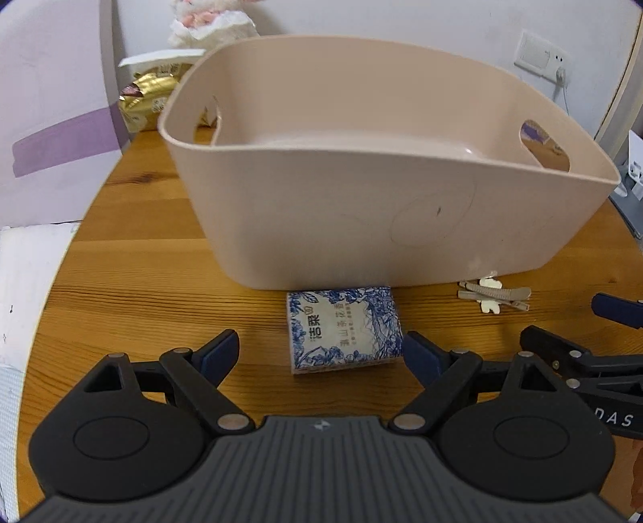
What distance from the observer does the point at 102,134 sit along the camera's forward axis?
1.361 feet

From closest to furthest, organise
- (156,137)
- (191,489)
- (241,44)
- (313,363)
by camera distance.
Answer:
(191,489) → (313,363) → (241,44) → (156,137)

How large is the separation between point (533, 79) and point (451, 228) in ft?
2.137

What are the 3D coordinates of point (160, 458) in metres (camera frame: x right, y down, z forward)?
(-0.032, 0.039, 0.044)

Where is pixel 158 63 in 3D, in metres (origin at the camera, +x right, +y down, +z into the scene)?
(-0.205, -0.246, 0.271)

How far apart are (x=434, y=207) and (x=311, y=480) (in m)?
0.113

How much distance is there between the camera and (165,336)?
0.577 ft

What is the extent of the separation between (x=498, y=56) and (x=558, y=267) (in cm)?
49.0

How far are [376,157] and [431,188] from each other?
0.029 m

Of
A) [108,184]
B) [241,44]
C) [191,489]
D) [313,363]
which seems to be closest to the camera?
[191,489]

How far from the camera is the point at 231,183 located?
108mm

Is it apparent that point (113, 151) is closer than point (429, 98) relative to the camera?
No

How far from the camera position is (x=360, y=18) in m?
0.397

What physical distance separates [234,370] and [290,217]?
102 millimetres

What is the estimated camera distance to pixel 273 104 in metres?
0.263

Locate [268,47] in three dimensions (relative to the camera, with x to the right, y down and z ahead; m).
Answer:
(-0.048, -0.191, 0.214)

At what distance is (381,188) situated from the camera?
112 millimetres

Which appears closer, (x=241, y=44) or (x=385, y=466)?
(x=385, y=466)

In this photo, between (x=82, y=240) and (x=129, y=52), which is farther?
(x=129, y=52)

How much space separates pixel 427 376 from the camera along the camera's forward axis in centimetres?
11.0

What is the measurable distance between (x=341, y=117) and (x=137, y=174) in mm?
229

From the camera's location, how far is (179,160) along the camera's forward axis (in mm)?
106

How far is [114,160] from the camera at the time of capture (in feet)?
1.512
